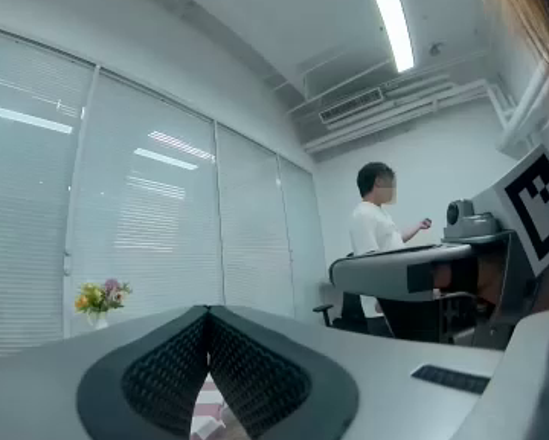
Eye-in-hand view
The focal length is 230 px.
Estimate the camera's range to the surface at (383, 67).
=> 9.1 ft
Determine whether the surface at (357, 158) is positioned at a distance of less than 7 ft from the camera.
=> No
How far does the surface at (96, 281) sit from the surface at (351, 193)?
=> 10.8 ft
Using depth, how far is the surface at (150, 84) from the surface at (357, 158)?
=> 9.9 ft
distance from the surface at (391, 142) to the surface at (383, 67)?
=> 3.4 ft
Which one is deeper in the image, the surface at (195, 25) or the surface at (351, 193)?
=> The surface at (351, 193)
